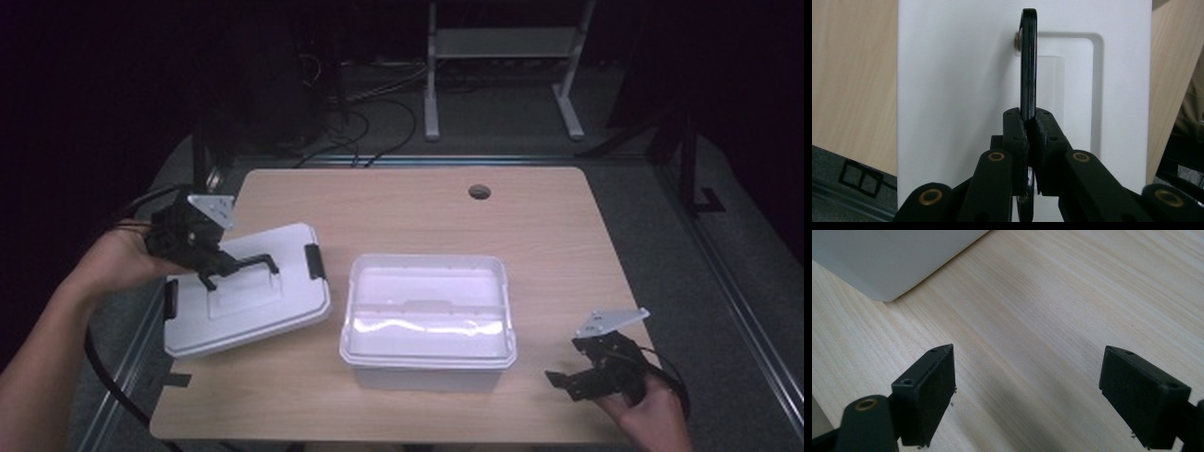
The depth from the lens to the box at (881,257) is 116 mm.
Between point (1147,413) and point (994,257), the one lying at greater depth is point (994,257).
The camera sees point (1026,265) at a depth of 158 mm.
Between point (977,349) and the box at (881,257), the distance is 79 mm.
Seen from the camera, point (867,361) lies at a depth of 139 mm.
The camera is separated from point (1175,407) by 64 mm.
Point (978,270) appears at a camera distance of 158 mm.
